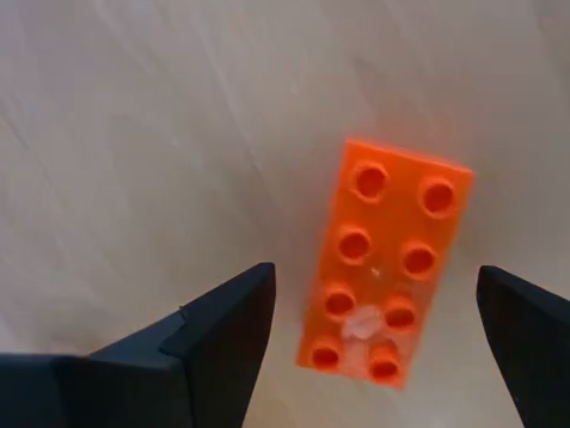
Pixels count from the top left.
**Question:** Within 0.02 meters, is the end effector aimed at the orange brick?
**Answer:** yes

